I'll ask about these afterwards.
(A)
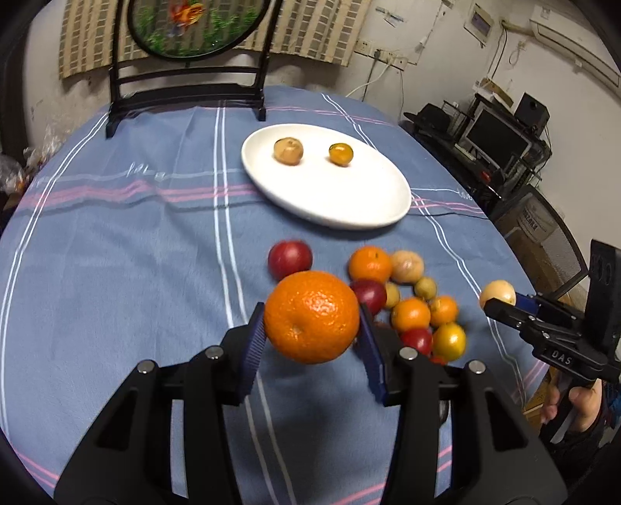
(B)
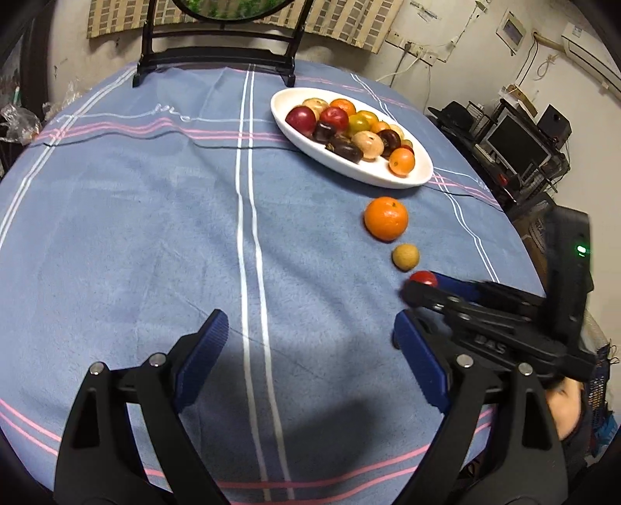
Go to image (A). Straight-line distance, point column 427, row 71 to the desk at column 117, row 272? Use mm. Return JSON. {"result_mm": 1669}
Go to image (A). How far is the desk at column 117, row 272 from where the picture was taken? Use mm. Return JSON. {"result_mm": 174}
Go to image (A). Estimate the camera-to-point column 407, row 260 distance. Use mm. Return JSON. {"result_mm": 241}
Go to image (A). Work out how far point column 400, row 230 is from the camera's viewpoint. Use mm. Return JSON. {"result_mm": 314}
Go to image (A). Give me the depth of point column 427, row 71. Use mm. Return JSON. {"result_mm": 1037}
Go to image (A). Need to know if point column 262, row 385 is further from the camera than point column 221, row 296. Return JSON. {"result": false}
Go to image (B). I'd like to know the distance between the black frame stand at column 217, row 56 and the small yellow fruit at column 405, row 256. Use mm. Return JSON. {"result_mm": 545}
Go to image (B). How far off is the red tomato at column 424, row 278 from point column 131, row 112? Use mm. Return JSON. {"result_mm": 428}
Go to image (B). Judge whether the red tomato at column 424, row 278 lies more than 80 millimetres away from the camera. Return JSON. {"result": true}
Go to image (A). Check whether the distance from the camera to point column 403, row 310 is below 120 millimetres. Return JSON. {"result": false}
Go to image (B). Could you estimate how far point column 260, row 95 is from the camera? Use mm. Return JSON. {"result_mm": 352}
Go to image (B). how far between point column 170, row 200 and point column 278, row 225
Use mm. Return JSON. {"result_mm": 99}
